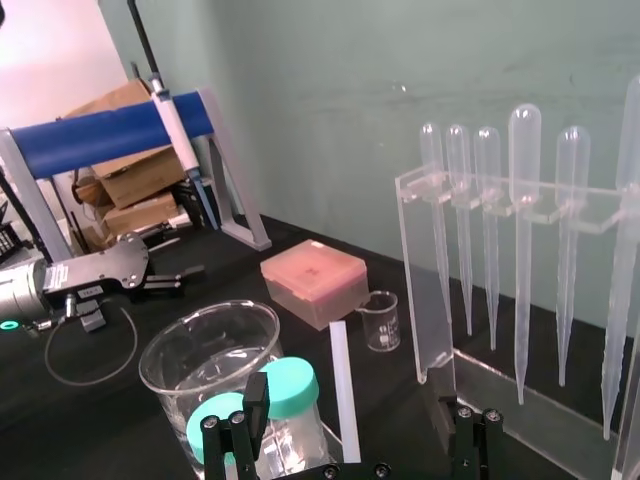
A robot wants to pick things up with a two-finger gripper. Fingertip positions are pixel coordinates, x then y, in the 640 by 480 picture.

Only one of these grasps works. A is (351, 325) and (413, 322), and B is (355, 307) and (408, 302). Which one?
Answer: A

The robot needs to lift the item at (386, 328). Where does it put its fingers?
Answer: [[352, 329], [410, 320]]

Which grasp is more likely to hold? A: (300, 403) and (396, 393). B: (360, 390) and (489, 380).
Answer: A

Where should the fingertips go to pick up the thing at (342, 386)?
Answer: [[323, 398], [370, 396]]

